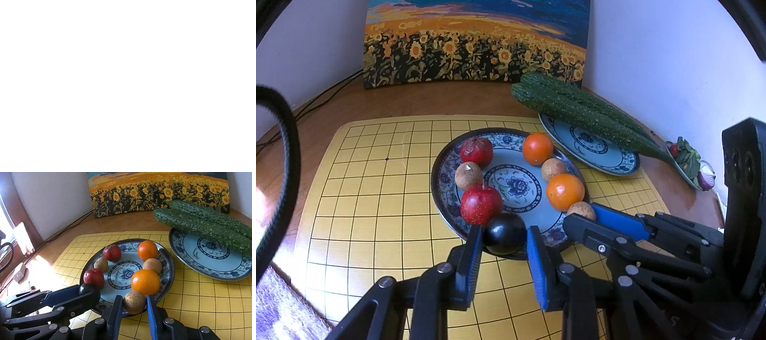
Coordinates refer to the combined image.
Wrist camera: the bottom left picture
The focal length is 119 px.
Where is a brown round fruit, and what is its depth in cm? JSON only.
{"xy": [134, 302], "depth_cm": 11.0}
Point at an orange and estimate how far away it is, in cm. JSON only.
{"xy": [145, 282], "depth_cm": 13.1}
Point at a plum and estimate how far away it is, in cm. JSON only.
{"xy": [85, 288], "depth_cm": 13.6}
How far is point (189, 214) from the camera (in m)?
0.21
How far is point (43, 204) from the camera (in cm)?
34.0
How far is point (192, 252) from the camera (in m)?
0.18
